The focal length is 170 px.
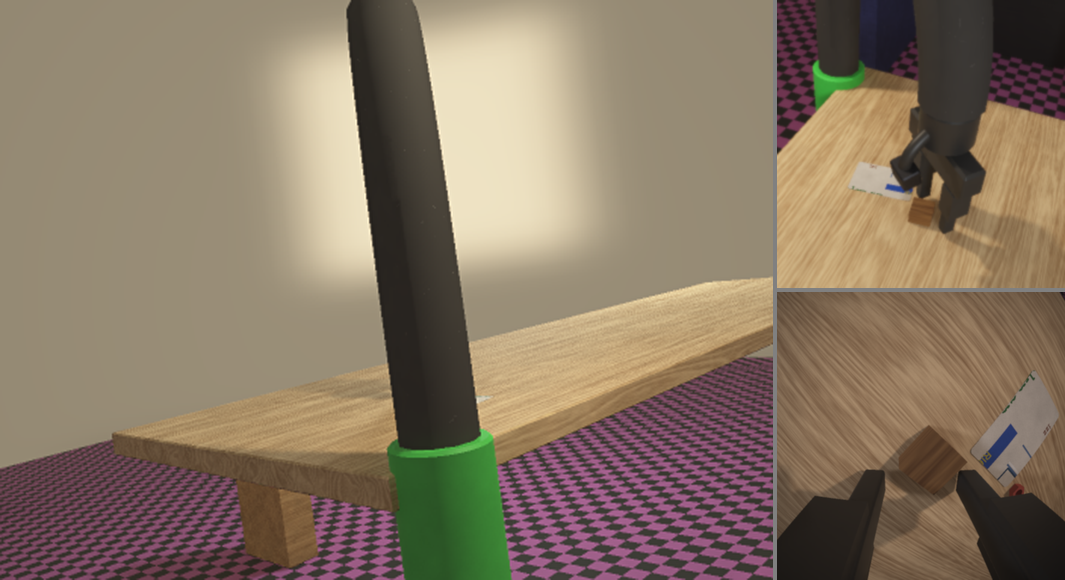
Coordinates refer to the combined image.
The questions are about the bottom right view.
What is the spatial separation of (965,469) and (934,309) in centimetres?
11.3

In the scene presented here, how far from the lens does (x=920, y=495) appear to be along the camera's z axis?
0.388 ft

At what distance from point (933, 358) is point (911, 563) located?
0.186 meters

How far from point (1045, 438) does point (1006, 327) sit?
9.9cm

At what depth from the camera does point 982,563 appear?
159 mm

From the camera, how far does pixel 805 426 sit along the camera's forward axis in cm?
9.5

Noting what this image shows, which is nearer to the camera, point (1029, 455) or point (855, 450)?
point (855, 450)

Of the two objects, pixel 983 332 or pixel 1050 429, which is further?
pixel 1050 429

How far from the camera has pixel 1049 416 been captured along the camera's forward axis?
0.388 ft

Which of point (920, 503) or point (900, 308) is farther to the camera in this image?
point (920, 503)

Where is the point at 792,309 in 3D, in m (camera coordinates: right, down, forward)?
(-0.091, -0.093, 0.071)

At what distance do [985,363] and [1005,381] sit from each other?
0.067 feet

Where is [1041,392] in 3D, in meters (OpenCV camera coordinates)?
(0.100, -0.035, 0.112)

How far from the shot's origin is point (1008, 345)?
0.328ft

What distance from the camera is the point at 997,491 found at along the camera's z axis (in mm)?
128

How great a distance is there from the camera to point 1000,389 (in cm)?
10.7

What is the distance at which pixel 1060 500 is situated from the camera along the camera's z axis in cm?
15.4
